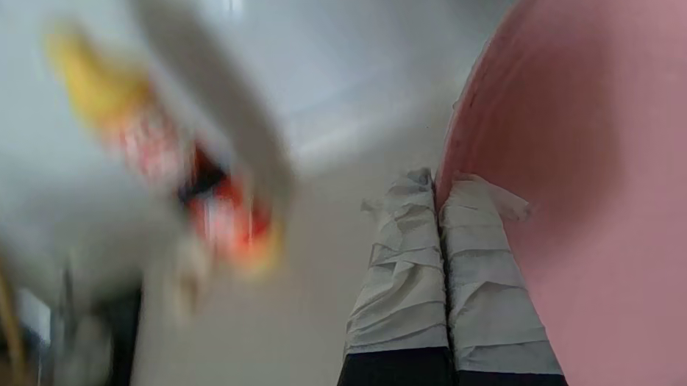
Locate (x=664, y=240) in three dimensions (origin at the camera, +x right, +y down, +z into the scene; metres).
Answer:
(0.124, 0.018, 0.174)

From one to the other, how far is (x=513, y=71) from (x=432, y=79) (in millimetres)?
359

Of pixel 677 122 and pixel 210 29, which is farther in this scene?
pixel 210 29

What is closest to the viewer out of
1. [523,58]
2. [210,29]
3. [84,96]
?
[523,58]

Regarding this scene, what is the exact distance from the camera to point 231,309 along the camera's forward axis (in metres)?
0.41

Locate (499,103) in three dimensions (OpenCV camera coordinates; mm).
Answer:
(49, -28, 148)

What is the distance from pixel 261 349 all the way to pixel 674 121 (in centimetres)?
31.5

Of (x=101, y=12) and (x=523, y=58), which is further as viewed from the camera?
(x=101, y=12)

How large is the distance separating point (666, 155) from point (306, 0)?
34.9cm

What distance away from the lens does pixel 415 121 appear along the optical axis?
473mm

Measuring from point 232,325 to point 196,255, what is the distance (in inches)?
3.88

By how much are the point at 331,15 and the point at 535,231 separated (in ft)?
1.15

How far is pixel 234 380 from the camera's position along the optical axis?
1.199 feet

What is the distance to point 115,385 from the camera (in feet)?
1.32

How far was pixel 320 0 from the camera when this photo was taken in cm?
44.3

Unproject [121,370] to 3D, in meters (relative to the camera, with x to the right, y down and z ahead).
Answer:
(-0.186, 0.150, 0.413)

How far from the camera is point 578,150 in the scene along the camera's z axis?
0.546ft

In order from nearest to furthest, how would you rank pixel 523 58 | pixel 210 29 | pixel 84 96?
pixel 523 58 < pixel 84 96 < pixel 210 29

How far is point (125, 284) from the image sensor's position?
1.576 ft

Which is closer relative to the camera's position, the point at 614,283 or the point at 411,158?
the point at 614,283

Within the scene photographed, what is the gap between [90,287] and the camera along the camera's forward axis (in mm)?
493

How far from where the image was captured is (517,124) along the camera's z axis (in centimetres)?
15.4

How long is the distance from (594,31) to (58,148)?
518 millimetres
